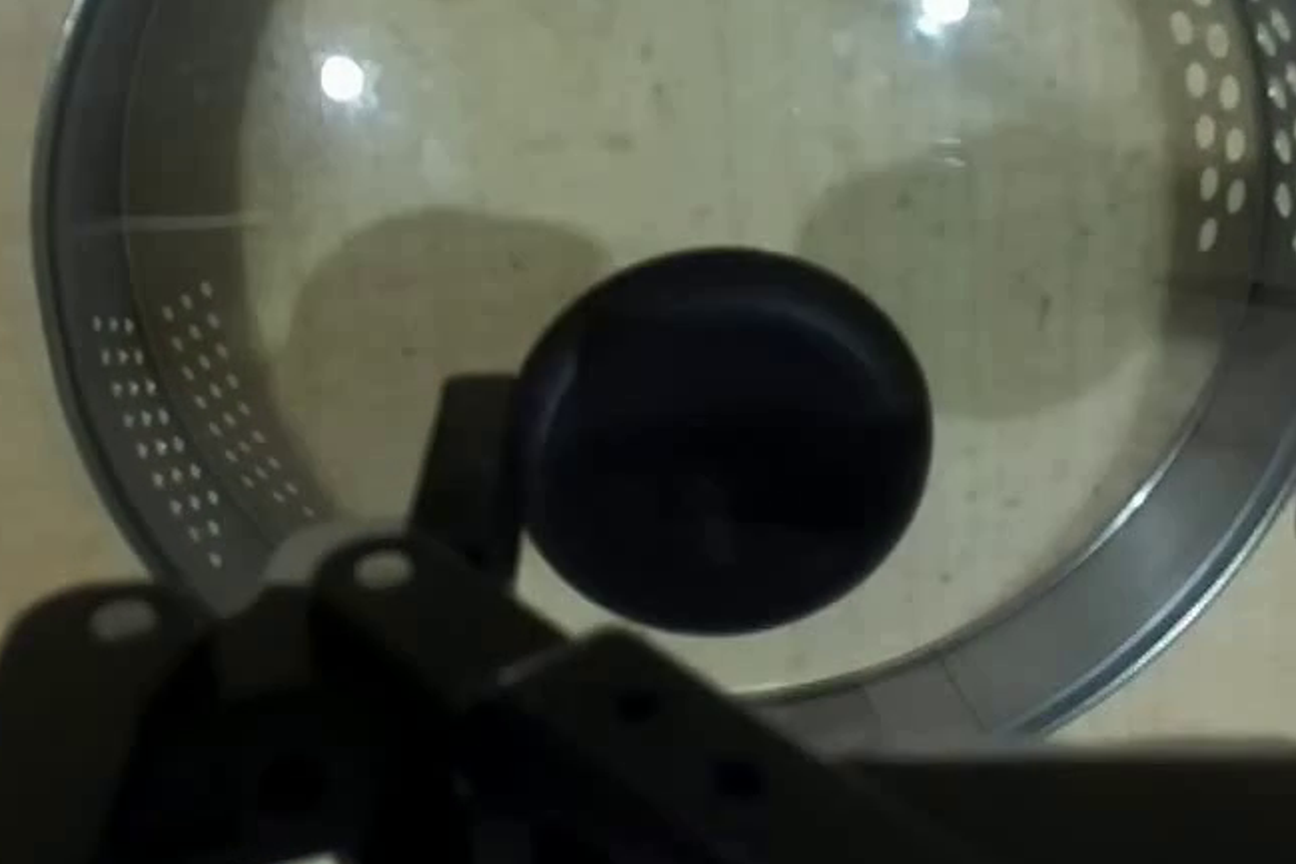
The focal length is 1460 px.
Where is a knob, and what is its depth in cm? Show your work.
Position in the image: (727, 445)
Opposite edges: (713, 250), (737, 634)
Apparent size = √((737 - 713)² + (634 - 250)²) = 385 px
Physical size ≈ 5.0 cm
Distance = focal length × physical size / apparent size = 1460 × 5.0 / 385 = 19.0 cm
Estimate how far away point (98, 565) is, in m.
0.283
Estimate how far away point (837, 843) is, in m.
0.078
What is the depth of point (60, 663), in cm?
10.1
